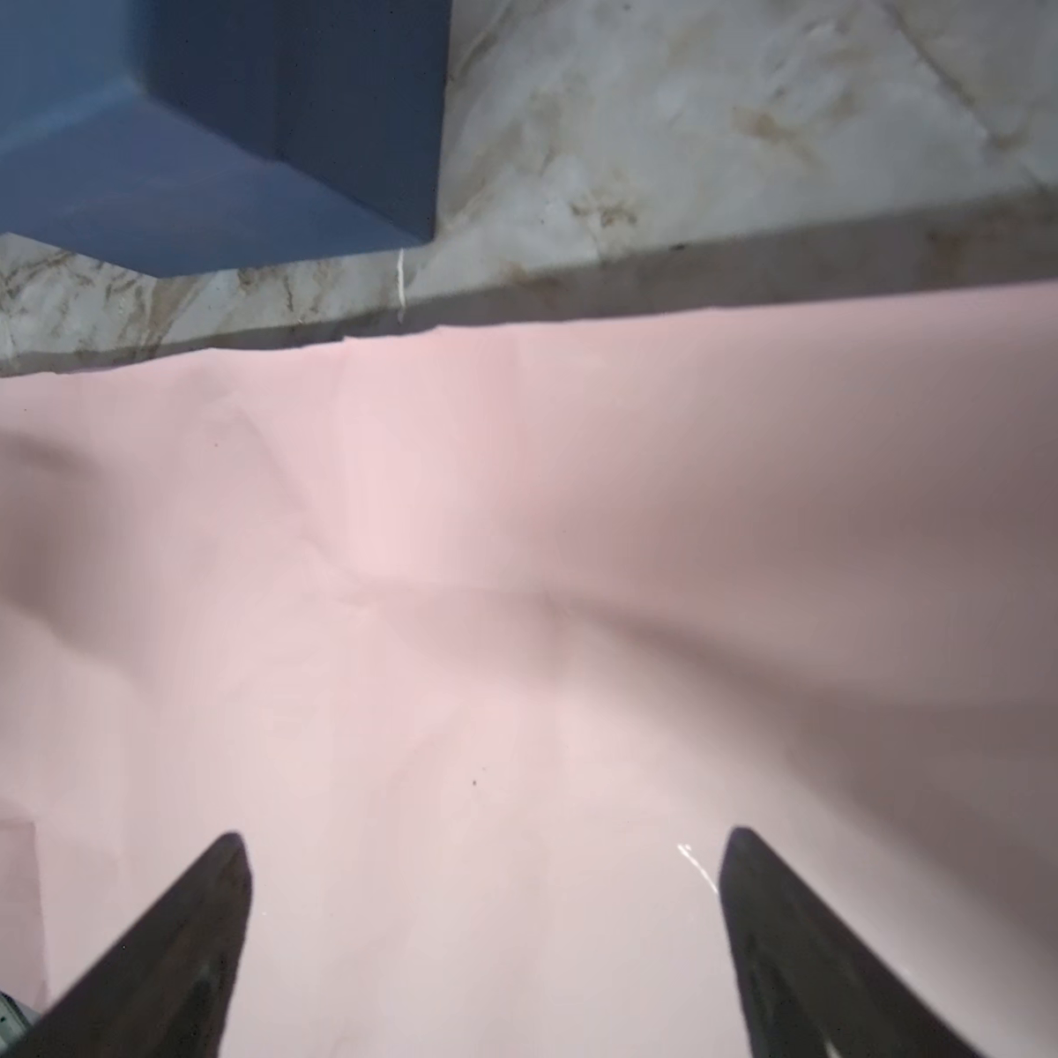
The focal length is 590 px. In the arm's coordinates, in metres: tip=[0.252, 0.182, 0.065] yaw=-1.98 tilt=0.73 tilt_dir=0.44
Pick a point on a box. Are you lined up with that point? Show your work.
Box: at (165, 118)
Going straight down, the gripper lands at: (598, 760)
Error right in the image ≈ -0.044 m
Error up in the image ≈ 0.113 m
Image right, in the arm's axes = (cos(yaw), sin(yaw)) = (cos(-1.98), sin(-1.98)) = (-0.398, -0.917)
Image up, in the arm's axes = (-sin(yaw), cos(yaw)) = (0.917, -0.398)
Move = error right × image right + error up × image up = -0.044 × (-0.398, -0.917) + 0.113 × (0.917, -0.398) = (0.121, -0.005) m
New position = tip + move = (0.252, 0.182) + (0.121, -0.005) = (0.373, 0.177) m
Distance to move = √(0.121² + (-0.005)²) = 0.121 m
Lined up (within 0.02 m)? 0.121 ≥ 0.02, so no
